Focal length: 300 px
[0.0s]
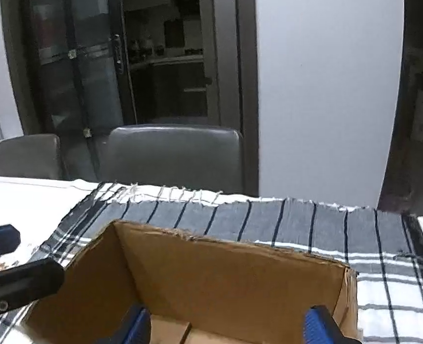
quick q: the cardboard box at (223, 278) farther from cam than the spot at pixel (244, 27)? No
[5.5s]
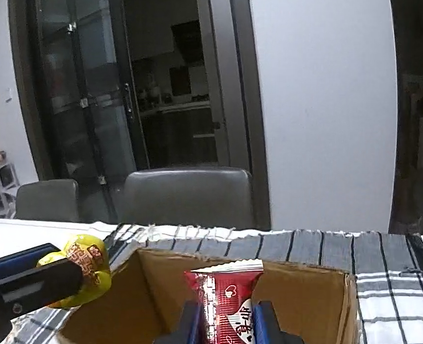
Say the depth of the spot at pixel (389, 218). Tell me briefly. I'd say 50.2 inches.
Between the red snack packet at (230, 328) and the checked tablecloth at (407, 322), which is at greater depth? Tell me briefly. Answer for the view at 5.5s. the checked tablecloth
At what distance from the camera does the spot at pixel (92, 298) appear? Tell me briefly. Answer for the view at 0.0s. Approximately 10.4 inches.
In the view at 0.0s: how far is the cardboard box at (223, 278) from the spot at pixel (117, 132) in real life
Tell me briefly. About 23.3 inches.
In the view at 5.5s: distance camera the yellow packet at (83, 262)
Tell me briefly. I'd estimate 5.4 inches.
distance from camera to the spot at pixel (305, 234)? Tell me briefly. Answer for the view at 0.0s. About 19.2 inches.
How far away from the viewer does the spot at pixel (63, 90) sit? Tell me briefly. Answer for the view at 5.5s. It's 69.7 inches away.
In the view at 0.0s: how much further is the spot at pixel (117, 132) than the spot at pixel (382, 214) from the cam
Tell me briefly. The spot at pixel (117, 132) is farther by 9.6 inches.
